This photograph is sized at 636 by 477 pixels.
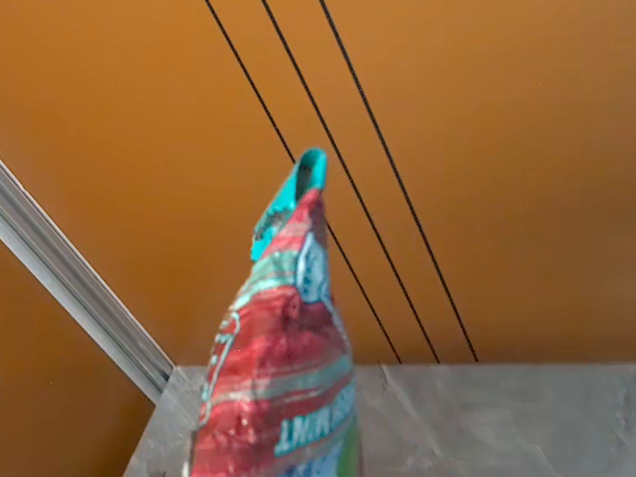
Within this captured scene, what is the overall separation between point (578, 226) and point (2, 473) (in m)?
0.595

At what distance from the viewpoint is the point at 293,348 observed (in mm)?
100

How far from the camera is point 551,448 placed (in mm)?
512

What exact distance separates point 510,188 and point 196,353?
44.4 cm

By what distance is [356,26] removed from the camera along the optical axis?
40.3 centimetres

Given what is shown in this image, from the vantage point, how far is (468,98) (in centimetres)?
42.1

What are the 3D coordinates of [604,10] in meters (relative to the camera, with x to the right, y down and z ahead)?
(0.145, -0.112, 0.370)

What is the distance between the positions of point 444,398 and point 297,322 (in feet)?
1.683

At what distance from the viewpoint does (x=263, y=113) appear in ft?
1.527

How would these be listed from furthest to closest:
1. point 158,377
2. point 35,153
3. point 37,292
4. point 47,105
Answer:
point 158,377 > point 37,292 > point 35,153 > point 47,105

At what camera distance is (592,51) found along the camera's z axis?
386mm

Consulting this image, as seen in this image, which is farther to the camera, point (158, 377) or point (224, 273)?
point (158, 377)

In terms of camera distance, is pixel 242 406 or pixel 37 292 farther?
pixel 37 292

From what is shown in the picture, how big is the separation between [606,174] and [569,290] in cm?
10.6

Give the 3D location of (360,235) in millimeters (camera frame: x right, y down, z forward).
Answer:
(30, -1, 527)

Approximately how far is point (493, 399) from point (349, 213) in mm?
210

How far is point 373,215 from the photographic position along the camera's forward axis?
0.509 metres

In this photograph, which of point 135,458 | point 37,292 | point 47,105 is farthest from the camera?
point 135,458

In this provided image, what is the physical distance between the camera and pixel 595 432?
0.509 meters

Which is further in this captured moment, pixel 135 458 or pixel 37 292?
pixel 135 458

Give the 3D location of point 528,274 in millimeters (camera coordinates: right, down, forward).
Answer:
(156, 29, 510)

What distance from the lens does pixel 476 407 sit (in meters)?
0.565

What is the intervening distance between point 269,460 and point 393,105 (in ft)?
1.203
